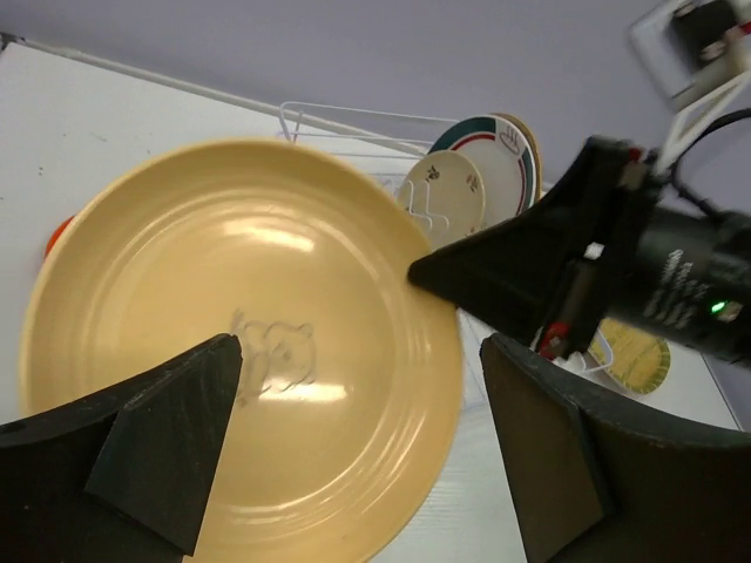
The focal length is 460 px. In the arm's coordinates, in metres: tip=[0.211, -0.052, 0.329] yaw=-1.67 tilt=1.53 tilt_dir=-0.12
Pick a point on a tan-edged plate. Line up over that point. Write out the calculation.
Tan-edged plate: pixel (262, 241)
Spot straight below the gripper: (290, 434)
Offset right in the picture ≈ -0.034 m
Offset up in the picture ≈ 0.087 m
Picture right, in the arm's axes = (cos(yaw), sin(yaw)) = (cos(-1.67), sin(-1.67)) = (-0.099, -0.995)
Picture up, in the arm's axes = (-sin(yaw), cos(yaw)) = (0.995, -0.099)
Move = offset right × picture right + offset up × picture up = -0.034 × (-0.099, -0.995) + 0.087 × (0.995, -0.099) = (0.090, 0.025) m
Goal = tip + move = (0.211, -0.052) + (0.090, 0.025) = (0.301, -0.027) m
Distance to move = √(0.090² + 0.025²) = 0.093 m
Lined up before moving (within 0.02 m)? 0.093 ≥ 0.02, so no
